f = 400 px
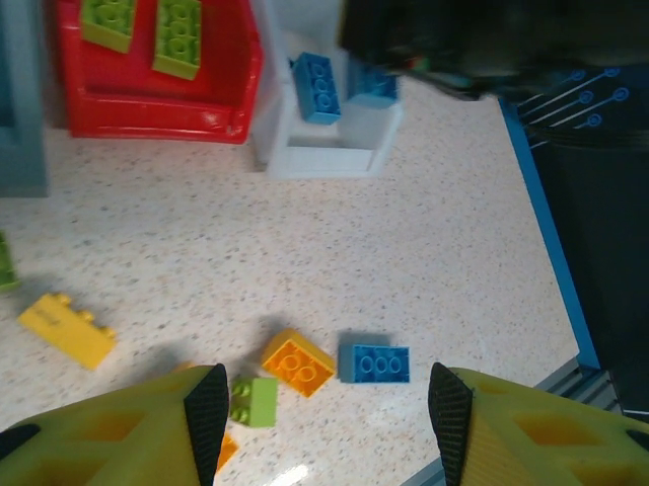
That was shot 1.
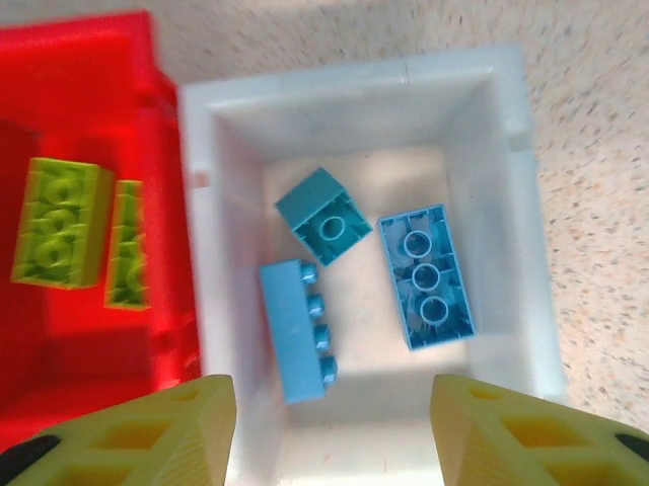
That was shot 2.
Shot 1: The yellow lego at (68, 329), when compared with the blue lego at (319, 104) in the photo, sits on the left.
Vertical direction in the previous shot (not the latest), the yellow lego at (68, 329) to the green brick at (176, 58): up.
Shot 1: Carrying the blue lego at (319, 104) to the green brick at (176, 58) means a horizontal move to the left in the frame.
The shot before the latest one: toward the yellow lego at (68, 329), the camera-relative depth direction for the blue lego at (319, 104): closer
